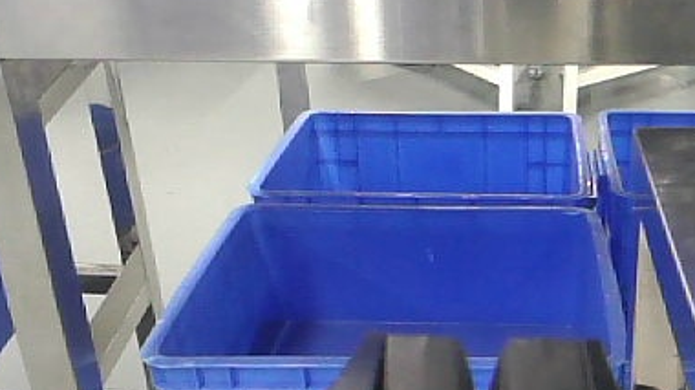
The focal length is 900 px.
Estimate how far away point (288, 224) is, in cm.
106.2
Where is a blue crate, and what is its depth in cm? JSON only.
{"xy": [293, 284], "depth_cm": 109.9}
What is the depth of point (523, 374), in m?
0.104
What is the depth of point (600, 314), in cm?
95.9
